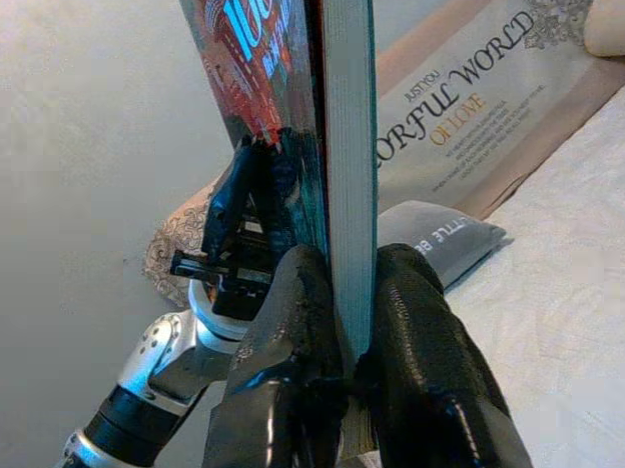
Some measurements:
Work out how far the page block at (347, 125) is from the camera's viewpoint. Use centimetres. About 6.8 cm from the camera.
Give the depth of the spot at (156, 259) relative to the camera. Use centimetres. I'd say 102.3 cm.
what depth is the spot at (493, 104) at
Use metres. Looks like 1.021 m.
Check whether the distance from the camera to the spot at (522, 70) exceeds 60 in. no
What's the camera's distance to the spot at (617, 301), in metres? It's 0.443 m away.
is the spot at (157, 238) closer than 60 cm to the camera no
